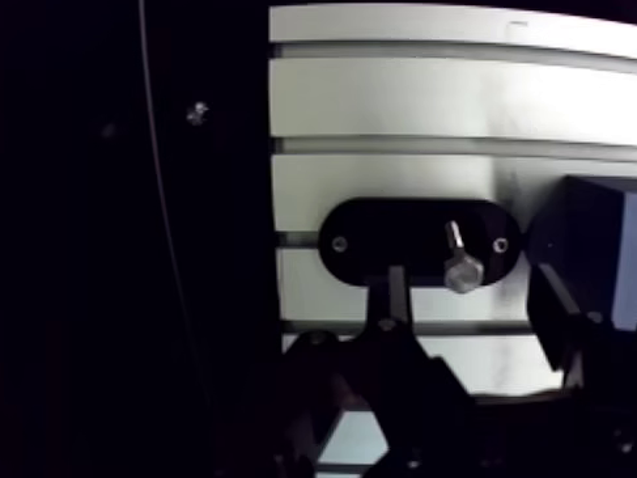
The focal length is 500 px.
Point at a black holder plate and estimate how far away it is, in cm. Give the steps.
Location: (390, 229)
Edges: (318, 241), (521, 244)
Size in pixels = √((521 - 318)² + (244 - 241)²) = 203 px
Real size ≈ 10.4 cm
Depth = focal length · real size / size in pixels = 500 · 10.4 / 203 = 25.6 cm
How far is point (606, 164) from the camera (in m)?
0.254
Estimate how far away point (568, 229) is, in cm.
24.9
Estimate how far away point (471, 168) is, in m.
0.256
